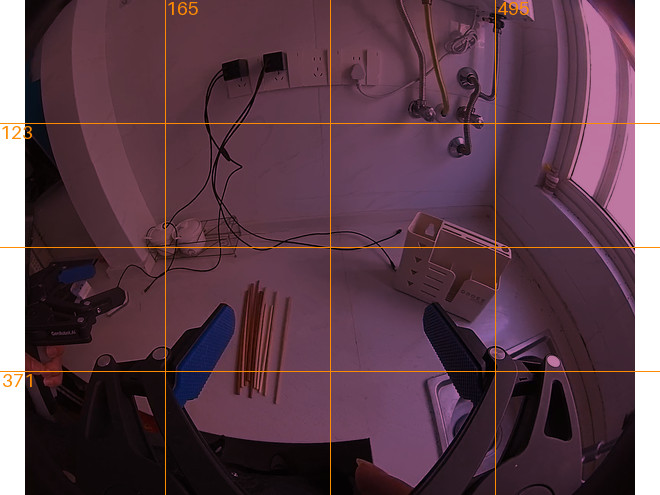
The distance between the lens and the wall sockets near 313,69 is 0.404 m.
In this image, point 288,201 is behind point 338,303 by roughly 0.148 m.
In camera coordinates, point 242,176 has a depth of 0.573 m.
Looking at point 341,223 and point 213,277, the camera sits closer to point 213,277.
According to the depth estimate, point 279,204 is 0.643 m from the camera.
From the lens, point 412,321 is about 0.443 m away.
